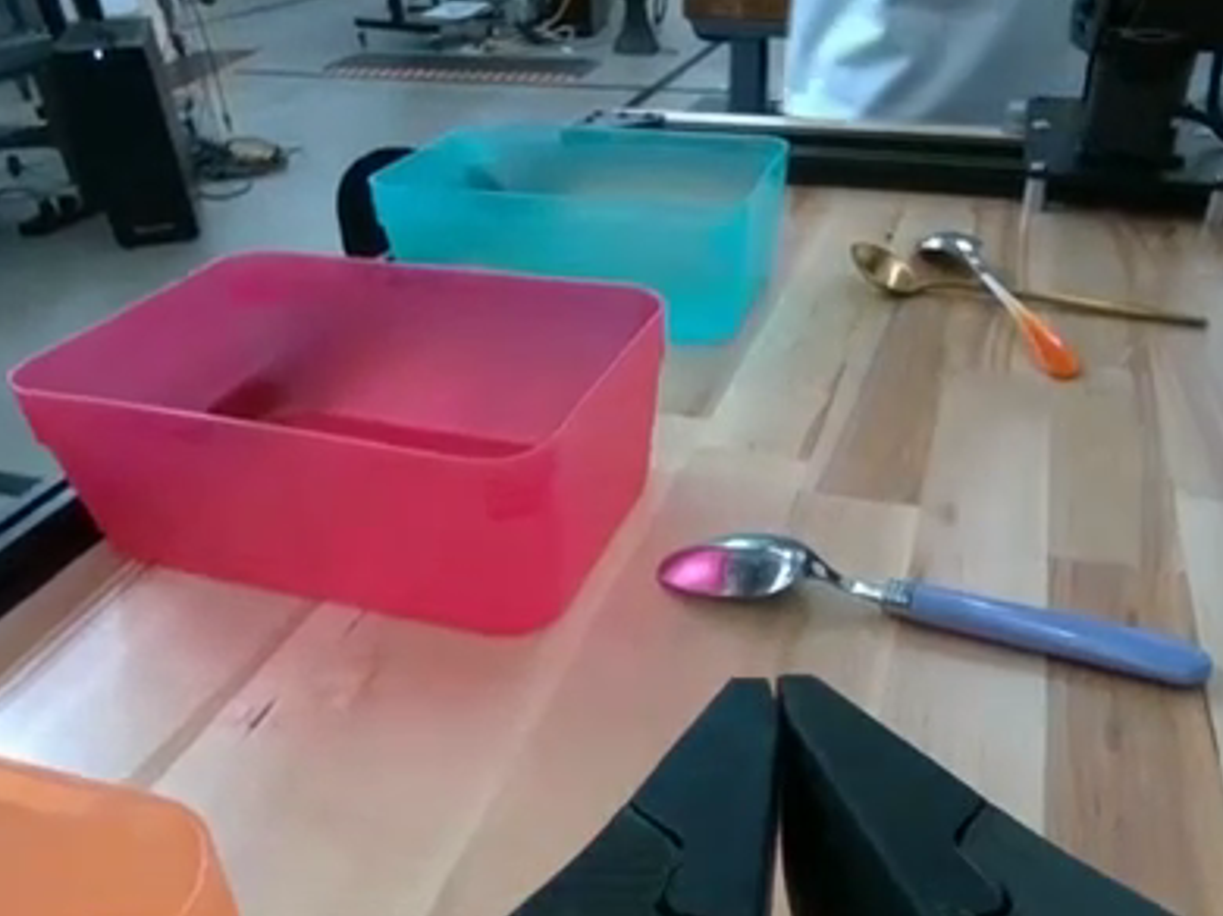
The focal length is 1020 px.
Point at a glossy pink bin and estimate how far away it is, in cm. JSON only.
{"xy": [402, 415], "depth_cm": 41.3}
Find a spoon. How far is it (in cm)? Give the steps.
Position in the image: (751, 566)
Opposite edges: (672, 553), (1205, 653)
Span in pixels = √((1205 − 672)² + (653 − 553)²) = 542 px
Physical span ≈ 16.2 cm
Depth = focal length × physical span ÷ span in pixels = 1020 × 16.2 ÷ 542 = 30.5 cm
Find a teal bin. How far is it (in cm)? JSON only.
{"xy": [575, 214], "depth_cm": 45.9}
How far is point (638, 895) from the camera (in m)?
0.061
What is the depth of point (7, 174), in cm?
362.6
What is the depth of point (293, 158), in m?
3.694
